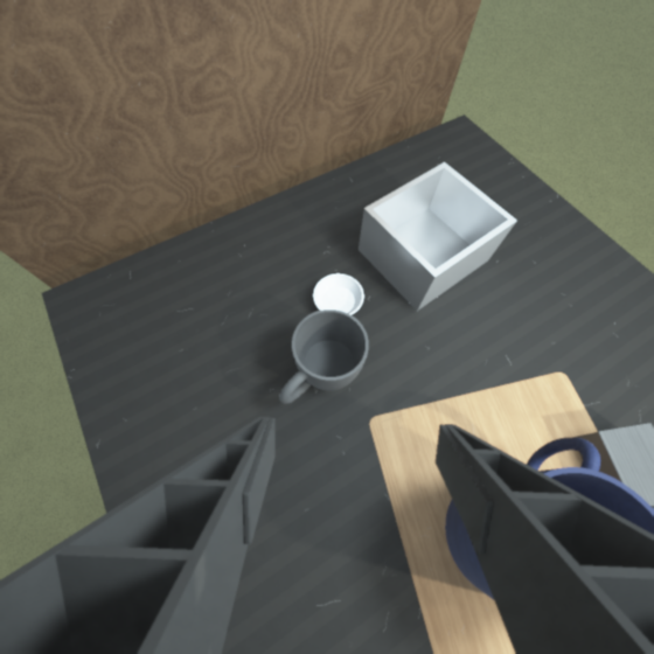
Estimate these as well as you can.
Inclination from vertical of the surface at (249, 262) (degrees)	90°
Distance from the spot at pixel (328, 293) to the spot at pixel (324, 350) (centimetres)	7 cm
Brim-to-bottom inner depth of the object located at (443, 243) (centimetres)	7 cm
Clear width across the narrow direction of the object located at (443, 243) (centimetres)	10 cm
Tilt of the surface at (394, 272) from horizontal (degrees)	90°
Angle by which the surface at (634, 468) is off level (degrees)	0°
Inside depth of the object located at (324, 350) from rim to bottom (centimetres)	6 cm
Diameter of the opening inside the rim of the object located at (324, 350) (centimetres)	7 cm
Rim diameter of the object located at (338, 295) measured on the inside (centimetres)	5 cm
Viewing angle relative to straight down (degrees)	25°
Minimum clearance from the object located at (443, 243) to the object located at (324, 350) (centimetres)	9 cm
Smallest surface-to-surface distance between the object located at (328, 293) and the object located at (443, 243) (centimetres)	4 cm
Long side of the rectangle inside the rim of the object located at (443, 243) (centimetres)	11 cm
